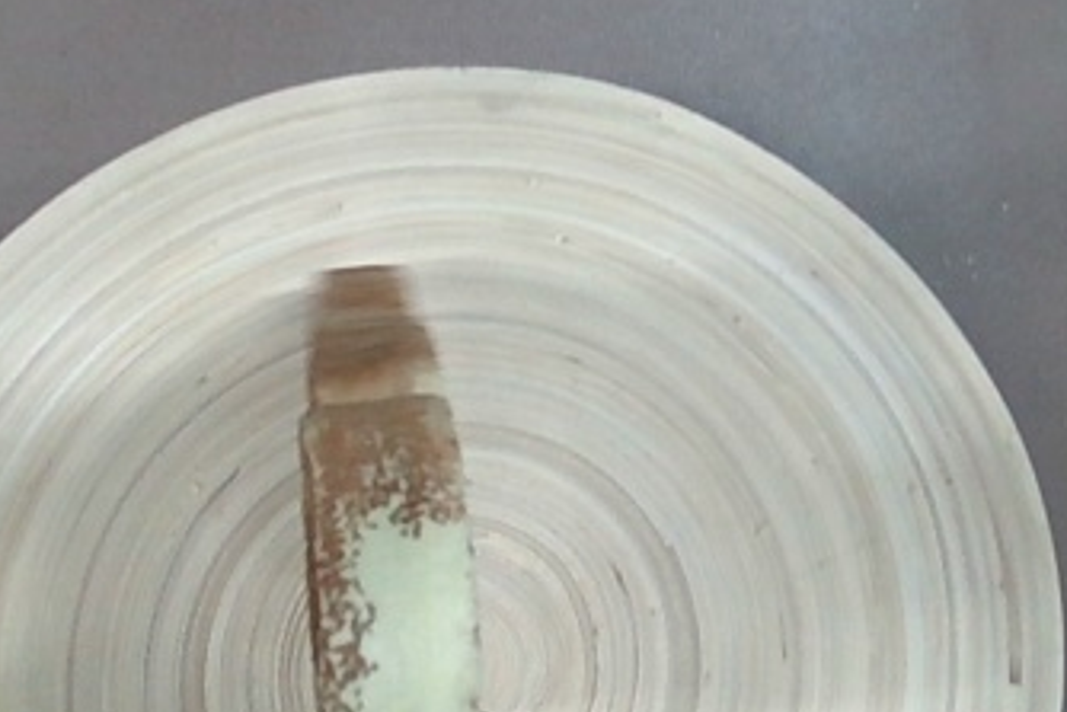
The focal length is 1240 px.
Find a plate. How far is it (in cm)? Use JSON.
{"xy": [797, 486], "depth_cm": 31.7}
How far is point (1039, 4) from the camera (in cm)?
34.4
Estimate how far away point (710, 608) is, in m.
0.323
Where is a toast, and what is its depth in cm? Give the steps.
Pixel: (384, 582)
Edge pixels: (308, 549), (470, 539)
Apparent span = √((470 − 308)² + (549 − 539)²) = 162 px
True span ≈ 1.9 cm
Distance = focal length × true span ÷ apparent span = 1240 × 1.9 ÷ 162 = 14.5 cm
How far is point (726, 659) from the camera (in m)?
0.324
